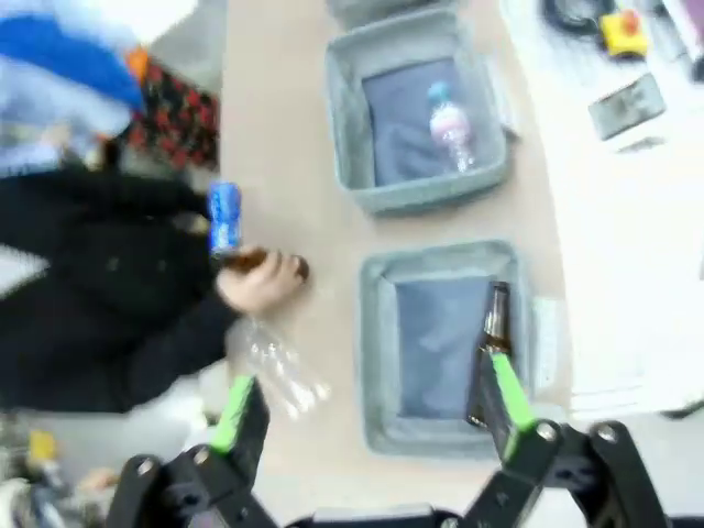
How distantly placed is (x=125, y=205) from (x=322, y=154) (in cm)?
42.8

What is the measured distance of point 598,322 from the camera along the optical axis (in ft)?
1.888

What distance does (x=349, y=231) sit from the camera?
636 millimetres

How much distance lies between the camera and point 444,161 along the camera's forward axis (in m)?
0.566

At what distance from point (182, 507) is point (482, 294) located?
1.649ft

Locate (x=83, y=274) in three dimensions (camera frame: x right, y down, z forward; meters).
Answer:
(-0.452, 0.006, 0.561)

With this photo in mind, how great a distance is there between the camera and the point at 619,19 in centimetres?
49.2

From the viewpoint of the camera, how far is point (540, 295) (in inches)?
19.73

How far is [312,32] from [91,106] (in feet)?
2.157

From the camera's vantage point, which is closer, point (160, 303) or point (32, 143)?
point (160, 303)

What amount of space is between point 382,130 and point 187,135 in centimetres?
92.1

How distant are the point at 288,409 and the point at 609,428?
2.070ft

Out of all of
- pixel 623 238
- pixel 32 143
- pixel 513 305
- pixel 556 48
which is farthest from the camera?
pixel 32 143

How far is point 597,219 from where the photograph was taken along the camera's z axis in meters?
0.587

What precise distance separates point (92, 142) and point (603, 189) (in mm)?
1343

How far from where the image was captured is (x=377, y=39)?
563 mm

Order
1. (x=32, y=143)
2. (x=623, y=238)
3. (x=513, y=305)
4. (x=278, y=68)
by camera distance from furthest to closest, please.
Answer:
(x=32, y=143) → (x=278, y=68) → (x=623, y=238) → (x=513, y=305)

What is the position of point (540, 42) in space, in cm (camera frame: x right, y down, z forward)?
(36.7, -44.7, 63.2)

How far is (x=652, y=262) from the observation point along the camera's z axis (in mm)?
538

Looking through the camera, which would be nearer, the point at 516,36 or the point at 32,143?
the point at 516,36

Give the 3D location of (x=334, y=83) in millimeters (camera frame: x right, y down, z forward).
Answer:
(-27, -278, 547)

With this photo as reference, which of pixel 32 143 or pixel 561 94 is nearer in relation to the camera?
pixel 561 94

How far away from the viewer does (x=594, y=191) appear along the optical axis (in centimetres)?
59.1
